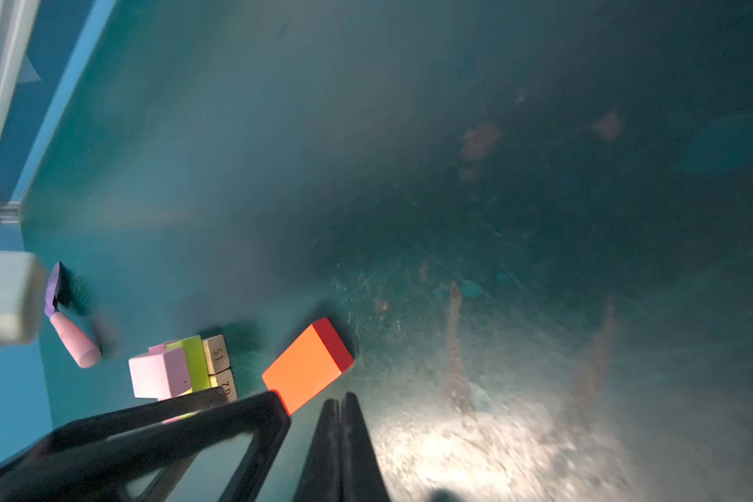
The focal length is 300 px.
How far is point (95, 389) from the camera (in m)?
0.420
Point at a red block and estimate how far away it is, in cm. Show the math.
Position in the image: (300, 367)
Edge pixels: (290, 344), (325, 388)
Span in pixels = √((325 − 290)² + (388 − 344)²) = 56 px
Physical span ≈ 3.0 cm
Distance = focal length × physical span / span in pixels = 300 × 3.0 / 56 = 16.1 cm
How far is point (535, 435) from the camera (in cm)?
12.1
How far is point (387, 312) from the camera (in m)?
0.155
